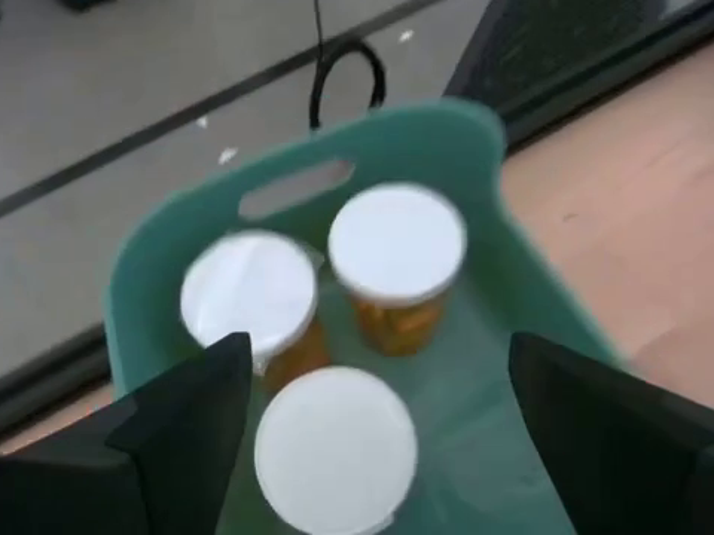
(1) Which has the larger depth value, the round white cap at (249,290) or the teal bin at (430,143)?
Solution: the teal bin
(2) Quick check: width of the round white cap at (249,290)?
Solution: 4.4 cm
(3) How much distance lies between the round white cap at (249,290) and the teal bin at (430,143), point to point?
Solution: 8.7 cm
